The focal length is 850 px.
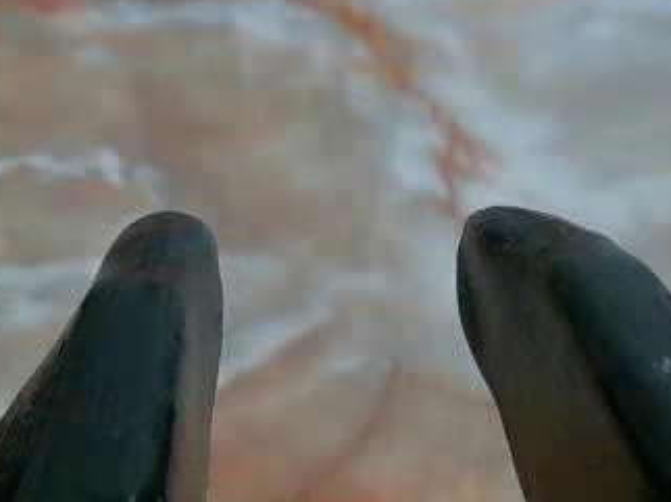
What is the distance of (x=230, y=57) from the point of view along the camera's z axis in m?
0.35

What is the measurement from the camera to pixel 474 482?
180 millimetres

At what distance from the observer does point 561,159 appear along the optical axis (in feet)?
0.94

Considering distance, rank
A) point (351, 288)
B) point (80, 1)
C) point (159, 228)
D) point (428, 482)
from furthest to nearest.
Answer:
1. point (80, 1)
2. point (351, 288)
3. point (428, 482)
4. point (159, 228)

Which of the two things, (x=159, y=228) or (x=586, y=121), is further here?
(x=586, y=121)

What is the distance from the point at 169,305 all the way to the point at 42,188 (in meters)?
0.21

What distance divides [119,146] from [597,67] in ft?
0.64

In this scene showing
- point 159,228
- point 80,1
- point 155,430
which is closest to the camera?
point 155,430

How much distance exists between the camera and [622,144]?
295mm

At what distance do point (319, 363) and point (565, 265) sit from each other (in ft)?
0.43

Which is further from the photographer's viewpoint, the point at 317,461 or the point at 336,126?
the point at 336,126

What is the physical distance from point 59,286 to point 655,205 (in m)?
0.18

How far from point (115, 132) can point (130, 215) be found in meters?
0.06

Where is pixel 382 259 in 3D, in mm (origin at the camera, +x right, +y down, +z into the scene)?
(13, 2, 240)

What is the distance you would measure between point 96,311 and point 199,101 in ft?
0.85

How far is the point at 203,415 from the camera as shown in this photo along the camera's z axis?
3.14 inches

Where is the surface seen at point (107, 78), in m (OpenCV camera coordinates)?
(-0.094, -0.072, 0.337)

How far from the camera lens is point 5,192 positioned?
0.869 ft

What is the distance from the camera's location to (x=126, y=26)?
1.258 ft

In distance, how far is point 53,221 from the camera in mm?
252

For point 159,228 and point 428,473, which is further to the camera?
point 428,473

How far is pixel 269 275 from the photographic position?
0.23 metres

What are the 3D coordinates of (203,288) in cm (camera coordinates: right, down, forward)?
(-1.4, 0.4, 8.7)
